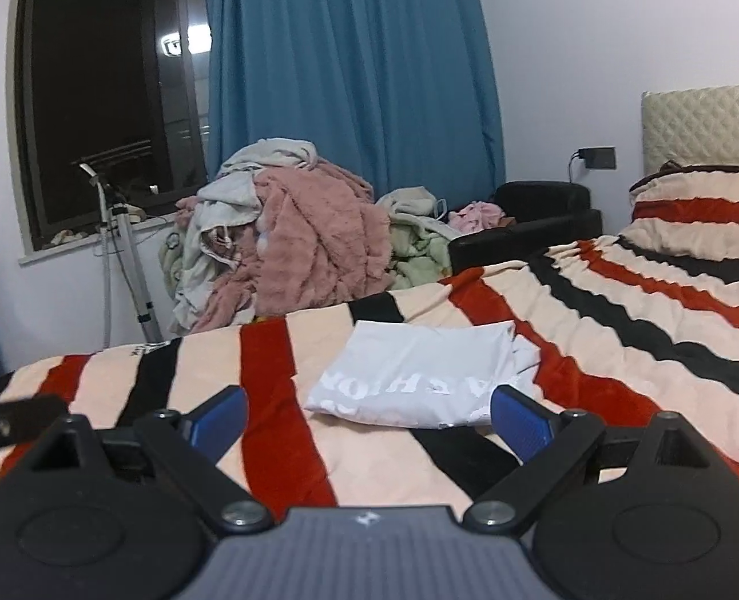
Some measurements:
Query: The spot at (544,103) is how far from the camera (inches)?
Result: 64.3 in
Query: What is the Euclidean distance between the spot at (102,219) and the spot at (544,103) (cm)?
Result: 188.8 cm
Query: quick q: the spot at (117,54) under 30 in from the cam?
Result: nope
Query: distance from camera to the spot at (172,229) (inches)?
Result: 62.9 in
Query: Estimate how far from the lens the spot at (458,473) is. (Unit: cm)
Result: 37.4 cm
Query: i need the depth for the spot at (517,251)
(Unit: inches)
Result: 53.1 in
